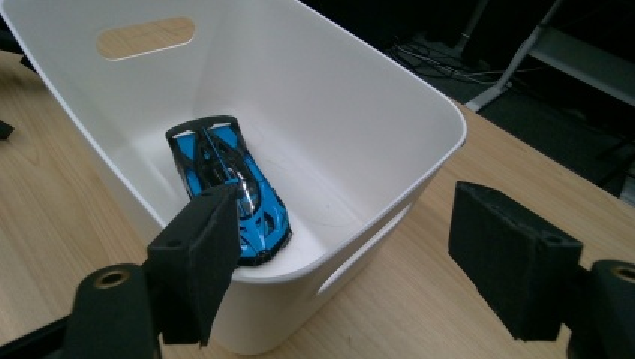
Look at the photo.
- depth reading for the blue toy car at pixel (243, 180): 27.9 cm
- depth at point (447, 118): 20.9 cm
- depth at point (92, 121): 26.8 cm
- proximity winner point (535, 127) vs point (517, 326): point (517, 326)
